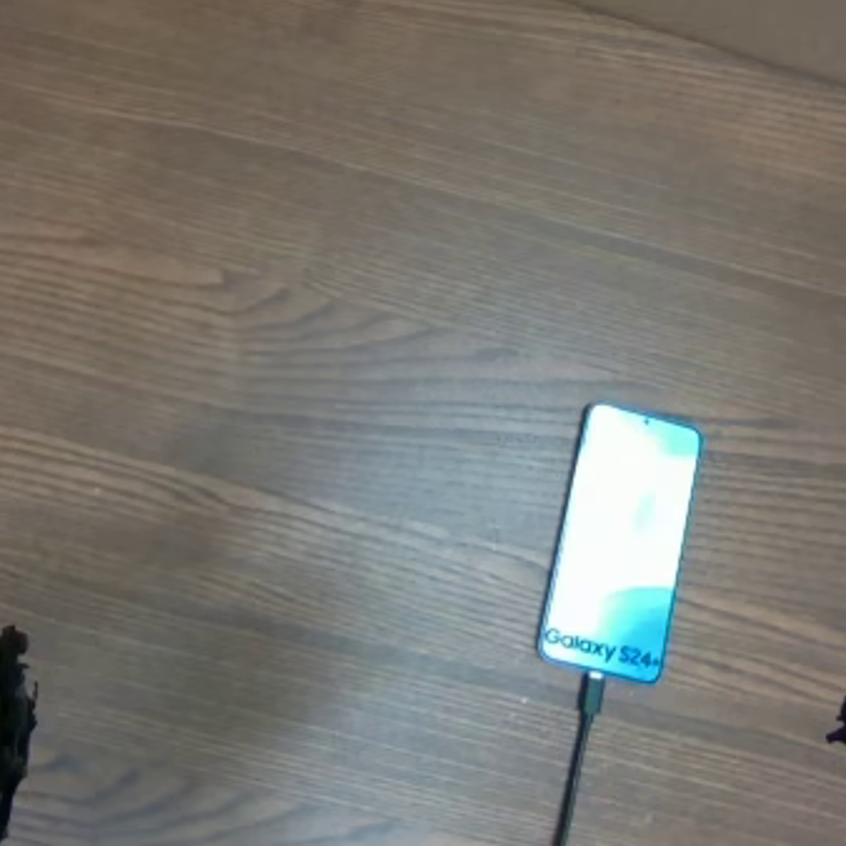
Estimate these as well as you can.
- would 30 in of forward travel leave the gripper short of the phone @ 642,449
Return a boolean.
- false
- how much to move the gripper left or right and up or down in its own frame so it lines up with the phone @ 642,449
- 14 cm right and 18 cm down
